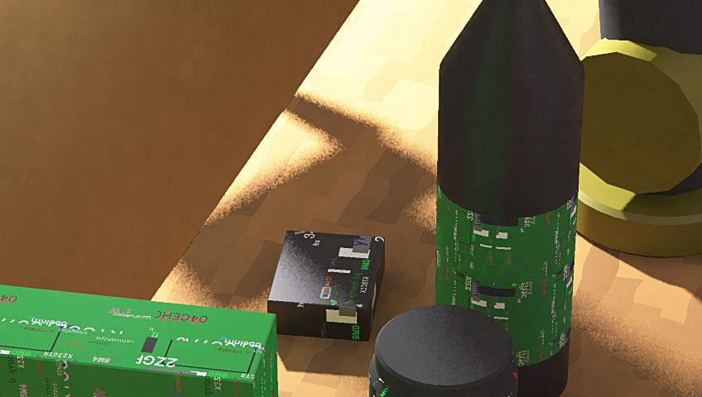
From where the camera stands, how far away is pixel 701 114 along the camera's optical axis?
5.284 feet

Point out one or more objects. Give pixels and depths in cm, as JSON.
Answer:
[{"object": "box", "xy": [327, 285], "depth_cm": 161.0}]

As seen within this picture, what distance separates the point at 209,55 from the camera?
2.44 m

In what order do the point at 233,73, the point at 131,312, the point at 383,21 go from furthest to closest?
1. the point at 233,73
2. the point at 383,21
3. the point at 131,312

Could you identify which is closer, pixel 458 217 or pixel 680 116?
pixel 458 217

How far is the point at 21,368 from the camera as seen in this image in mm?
1129

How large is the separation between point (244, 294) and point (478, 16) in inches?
12.87

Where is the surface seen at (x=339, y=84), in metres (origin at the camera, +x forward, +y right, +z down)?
(1.876, -0.009, -0.089)

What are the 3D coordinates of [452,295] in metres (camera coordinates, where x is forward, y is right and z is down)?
(1.505, 0.064, 0.061)

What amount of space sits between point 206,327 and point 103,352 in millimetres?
51

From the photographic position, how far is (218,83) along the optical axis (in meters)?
2.48

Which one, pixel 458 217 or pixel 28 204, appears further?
pixel 28 204

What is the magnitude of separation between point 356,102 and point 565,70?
0.45 m

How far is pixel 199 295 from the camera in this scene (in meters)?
1.65

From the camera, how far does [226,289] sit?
1654 millimetres

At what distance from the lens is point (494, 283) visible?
1480 mm

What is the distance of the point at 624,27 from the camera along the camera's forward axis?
1623 mm

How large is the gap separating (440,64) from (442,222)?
0.340ft
